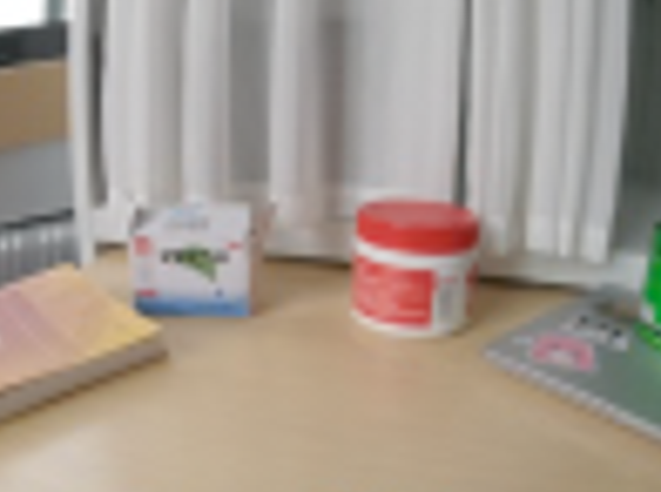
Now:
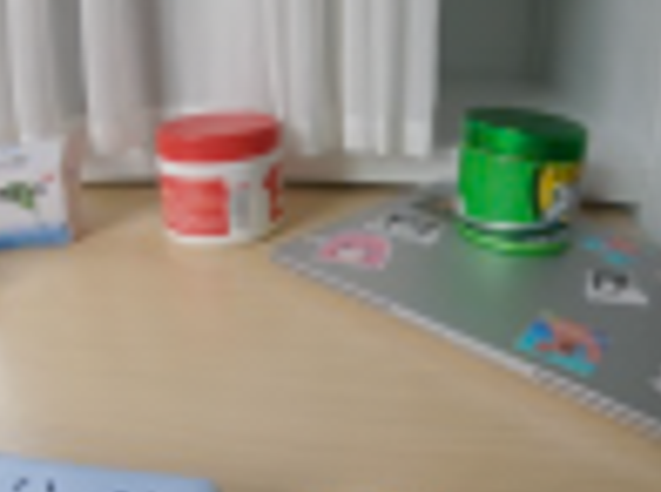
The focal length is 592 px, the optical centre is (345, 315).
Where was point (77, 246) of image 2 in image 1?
[256, 320]
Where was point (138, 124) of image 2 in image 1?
[317, 201]
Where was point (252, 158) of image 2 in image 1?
[460, 252]
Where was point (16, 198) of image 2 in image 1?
[194, 264]
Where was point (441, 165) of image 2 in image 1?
[611, 269]
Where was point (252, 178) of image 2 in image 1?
[459, 273]
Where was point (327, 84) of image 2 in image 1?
[517, 182]
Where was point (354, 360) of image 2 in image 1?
[590, 461]
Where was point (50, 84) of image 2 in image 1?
[224, 146]
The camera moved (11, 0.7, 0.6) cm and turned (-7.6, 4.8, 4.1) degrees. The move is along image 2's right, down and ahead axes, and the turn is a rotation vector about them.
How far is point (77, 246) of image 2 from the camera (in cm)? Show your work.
Match in image 1: (256, 320)
Lens distortion: too large to triangulate
Depth ≈ 45.1 cm
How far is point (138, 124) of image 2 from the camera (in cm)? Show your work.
Match in image 1: (317, 201)
Lens distortion: too large to triangulate
Depth ≈ 49.4 cm
